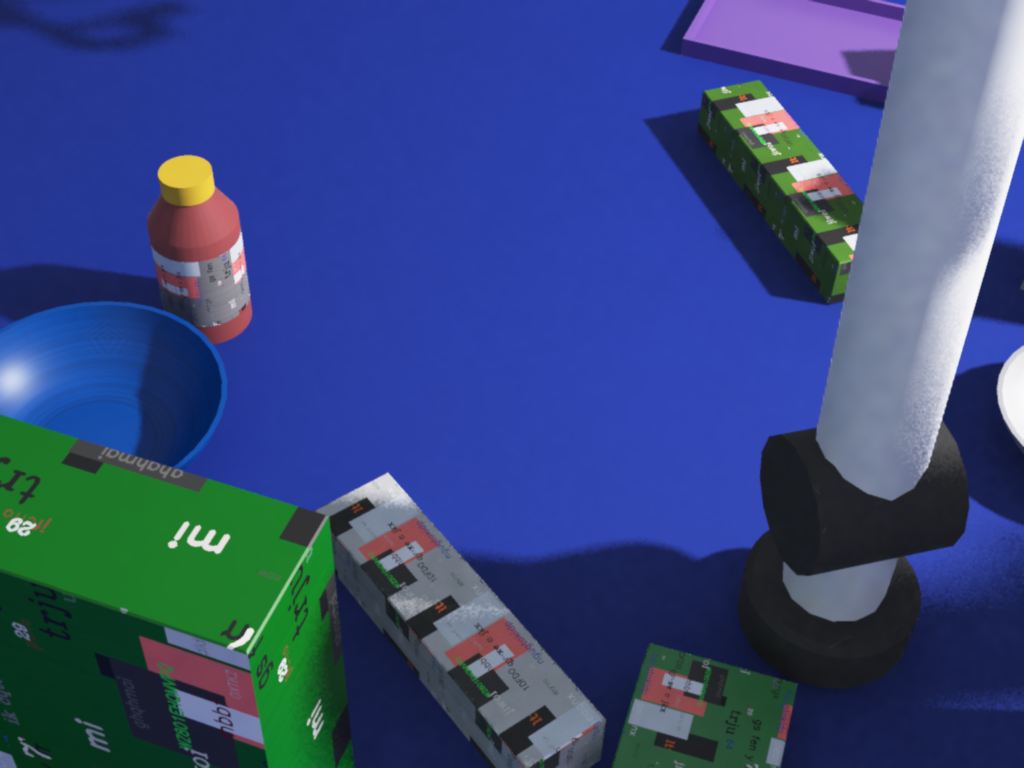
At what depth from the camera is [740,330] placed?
0.90m

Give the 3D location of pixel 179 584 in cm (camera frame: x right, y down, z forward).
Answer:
(-11.2, 6.8, 48.9)

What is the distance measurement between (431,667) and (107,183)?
0.47 m

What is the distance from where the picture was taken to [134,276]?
0.92m

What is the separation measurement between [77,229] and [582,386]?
35.5cm

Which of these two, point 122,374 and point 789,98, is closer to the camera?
point 122,374

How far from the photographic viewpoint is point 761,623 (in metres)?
0.72

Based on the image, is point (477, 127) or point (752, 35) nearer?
point (477, 127)

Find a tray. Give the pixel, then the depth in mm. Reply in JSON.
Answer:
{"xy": [802, 41], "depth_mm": 1130}

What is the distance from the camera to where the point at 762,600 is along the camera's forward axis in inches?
28.20

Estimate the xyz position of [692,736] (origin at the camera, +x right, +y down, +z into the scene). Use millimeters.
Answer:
(83, 163, 669)

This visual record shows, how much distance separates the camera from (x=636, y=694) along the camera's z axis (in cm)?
68.4

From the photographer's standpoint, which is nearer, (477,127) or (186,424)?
(186,424)

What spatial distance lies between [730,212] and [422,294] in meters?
0.22

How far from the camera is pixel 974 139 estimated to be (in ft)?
1.70

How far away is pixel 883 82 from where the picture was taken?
43.05 inches

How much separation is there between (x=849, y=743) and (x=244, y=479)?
0.35m

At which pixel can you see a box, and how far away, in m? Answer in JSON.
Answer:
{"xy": [785, 181], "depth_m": 0.952}

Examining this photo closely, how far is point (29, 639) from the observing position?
0.52 m
